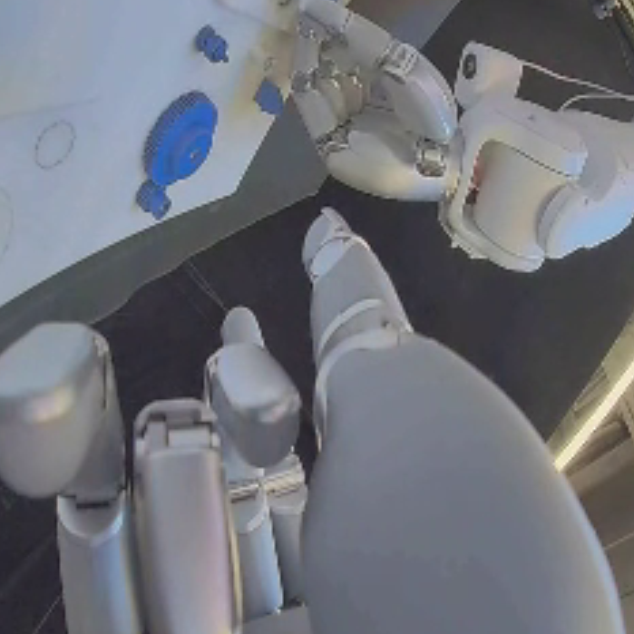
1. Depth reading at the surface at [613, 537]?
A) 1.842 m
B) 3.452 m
A
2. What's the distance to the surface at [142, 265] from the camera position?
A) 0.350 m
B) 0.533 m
A
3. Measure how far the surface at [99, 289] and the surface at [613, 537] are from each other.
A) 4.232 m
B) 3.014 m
B
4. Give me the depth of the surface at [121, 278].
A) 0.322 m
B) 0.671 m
A
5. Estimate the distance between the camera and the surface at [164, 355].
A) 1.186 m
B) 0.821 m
B
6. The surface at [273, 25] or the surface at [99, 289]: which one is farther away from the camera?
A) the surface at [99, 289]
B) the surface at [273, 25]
A
